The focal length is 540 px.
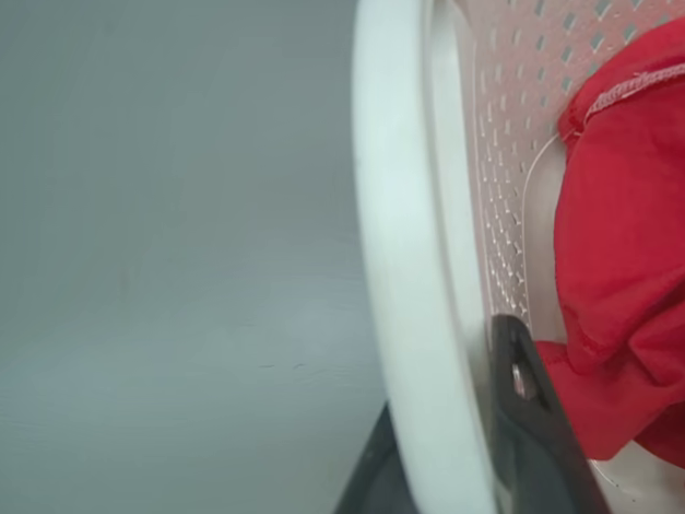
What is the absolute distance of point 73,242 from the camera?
42.3cm

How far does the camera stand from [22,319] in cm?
41.9

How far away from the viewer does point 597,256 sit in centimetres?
15.5

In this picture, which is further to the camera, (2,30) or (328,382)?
(2,30)

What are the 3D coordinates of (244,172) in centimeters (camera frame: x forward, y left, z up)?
(41.0, 6.6, 5.9)

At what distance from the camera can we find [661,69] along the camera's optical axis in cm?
15.0

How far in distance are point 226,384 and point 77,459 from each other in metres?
0.12

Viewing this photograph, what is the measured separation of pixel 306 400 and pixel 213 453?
73 millimetres

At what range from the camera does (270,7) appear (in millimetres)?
428

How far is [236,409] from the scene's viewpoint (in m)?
0.36

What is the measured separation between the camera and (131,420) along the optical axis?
386 millimetres

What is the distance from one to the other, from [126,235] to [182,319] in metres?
0.07

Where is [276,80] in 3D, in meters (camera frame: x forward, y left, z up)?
(0.418, 0.044, 0.126)

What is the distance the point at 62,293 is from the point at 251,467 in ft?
0.61

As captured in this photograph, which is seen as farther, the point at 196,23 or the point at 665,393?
the point at 196,23

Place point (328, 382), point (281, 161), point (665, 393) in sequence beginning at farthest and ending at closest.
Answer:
point (281, 161) > point (328, 382) > point (665, 393)

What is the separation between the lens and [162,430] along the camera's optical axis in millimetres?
377

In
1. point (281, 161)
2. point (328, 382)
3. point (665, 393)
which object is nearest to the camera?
point (665, 393)

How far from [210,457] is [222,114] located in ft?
0.79

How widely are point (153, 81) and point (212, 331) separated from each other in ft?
0.62

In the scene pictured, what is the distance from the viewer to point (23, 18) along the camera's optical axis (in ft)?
1.52

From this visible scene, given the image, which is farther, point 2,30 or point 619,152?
point 2,30

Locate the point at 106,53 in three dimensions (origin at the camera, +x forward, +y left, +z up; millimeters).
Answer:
(445, 166, 146)
